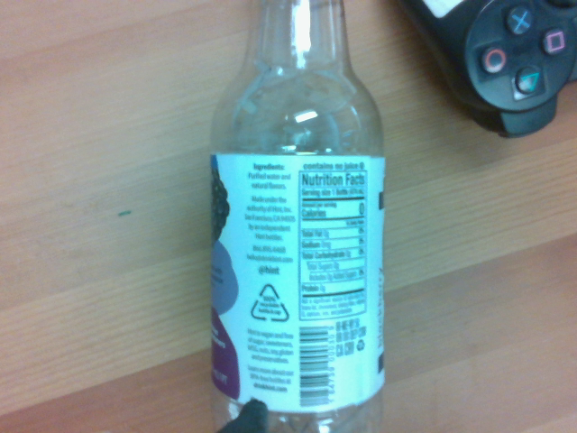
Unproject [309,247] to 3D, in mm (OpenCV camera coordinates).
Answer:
(6, 11, 170)

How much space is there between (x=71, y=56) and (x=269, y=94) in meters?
0.085

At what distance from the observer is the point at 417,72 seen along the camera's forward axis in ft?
0.754

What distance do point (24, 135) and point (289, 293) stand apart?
0.125 meters

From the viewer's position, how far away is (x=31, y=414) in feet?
0.729

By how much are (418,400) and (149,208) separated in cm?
14.3

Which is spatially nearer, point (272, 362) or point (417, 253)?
point (272, 362)

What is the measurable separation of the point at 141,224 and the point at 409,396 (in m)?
0.137

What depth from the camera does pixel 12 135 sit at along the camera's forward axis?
214 mm

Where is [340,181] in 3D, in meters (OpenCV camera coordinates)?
(0.016, -0.009, 0.169)

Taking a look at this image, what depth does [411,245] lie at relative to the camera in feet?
0.776

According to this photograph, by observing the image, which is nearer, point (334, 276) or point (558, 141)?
point (334, 276)

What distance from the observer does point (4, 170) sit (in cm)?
21.5

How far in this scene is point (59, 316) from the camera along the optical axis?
220mm

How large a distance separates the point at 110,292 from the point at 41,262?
2.9cm

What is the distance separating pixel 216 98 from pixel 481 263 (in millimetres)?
134

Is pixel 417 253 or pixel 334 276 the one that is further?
pixel 417 253

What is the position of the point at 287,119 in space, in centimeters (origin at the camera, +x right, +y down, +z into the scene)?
(-0.1, -3.0, 17.6)

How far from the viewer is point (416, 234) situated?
0.777ft

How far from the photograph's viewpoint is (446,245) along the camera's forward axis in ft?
0.782

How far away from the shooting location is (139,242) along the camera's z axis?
223mm
